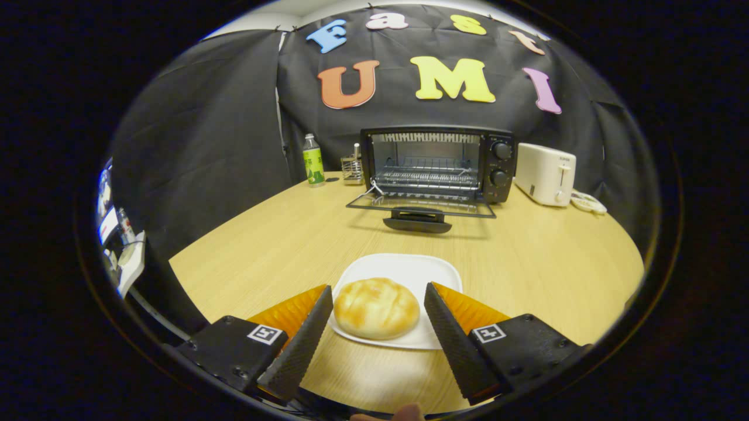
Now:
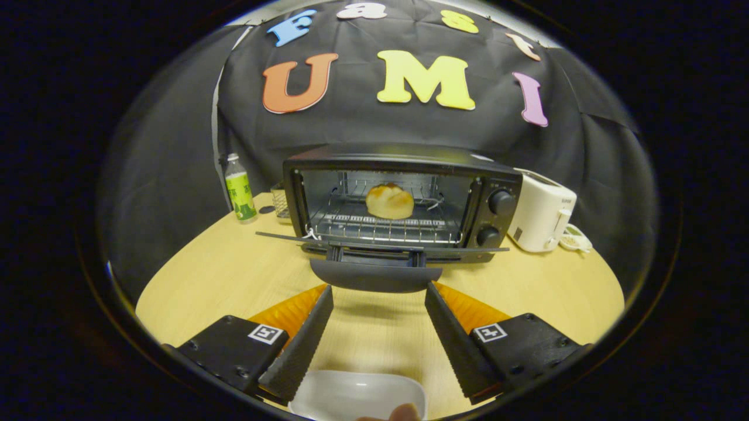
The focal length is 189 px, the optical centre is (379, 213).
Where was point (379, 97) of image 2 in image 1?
[417, 95]
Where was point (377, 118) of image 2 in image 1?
[418, 111]
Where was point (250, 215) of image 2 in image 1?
[320, 180]
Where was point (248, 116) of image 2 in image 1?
[310, 110]
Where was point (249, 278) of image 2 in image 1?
[324, 211]
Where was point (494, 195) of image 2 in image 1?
[494, 145]
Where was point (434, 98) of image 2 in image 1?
[461, 94]
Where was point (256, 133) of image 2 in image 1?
[319, 124]
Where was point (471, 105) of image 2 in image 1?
[492, 98]
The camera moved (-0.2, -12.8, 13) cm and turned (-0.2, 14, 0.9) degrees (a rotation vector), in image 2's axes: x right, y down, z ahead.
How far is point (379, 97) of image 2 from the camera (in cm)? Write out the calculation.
In image 1: (417, 95)
Lens distortion: too large to triangulate
Depth by eye ≈ 49.2 cm
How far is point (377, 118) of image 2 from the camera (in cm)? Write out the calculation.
In image 1: (418, 111)
Lens distortion: too large to triangulate
Depth by eye ≈ 51.7 cm
